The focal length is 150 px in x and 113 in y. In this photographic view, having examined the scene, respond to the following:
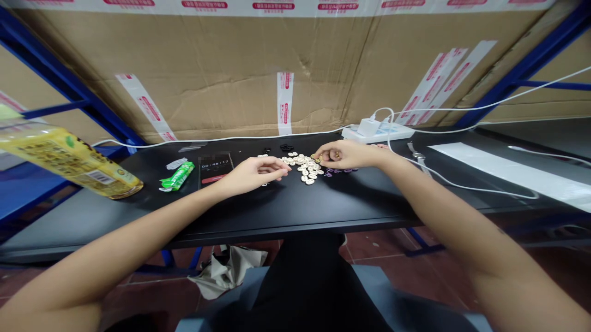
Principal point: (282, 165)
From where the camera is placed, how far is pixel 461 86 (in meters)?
0.438

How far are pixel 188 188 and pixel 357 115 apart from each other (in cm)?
55.4

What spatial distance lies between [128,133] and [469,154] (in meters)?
0.975

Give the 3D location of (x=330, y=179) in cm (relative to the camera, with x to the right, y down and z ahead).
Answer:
(10.2, 4.1, 31.3)

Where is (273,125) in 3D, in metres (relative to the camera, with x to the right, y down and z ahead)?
(-0.031, -0.177, 0.491)

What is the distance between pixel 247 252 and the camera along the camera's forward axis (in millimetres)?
806

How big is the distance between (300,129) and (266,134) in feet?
0.387

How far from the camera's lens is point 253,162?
0.240 meters

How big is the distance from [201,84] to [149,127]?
0.831 ft

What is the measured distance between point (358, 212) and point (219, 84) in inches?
20.80

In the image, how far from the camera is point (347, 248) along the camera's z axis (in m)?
0.881

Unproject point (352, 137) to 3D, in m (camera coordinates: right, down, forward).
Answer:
(0.214, -0.112, 0.449)

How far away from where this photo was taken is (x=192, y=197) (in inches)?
8.31

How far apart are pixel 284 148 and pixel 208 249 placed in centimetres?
99.2

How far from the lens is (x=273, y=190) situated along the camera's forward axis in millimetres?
285

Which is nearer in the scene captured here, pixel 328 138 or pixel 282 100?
pixel 282 100

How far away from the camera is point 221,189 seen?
0.217 metres

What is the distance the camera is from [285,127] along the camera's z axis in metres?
0.495

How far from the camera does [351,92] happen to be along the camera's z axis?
0.433 metres
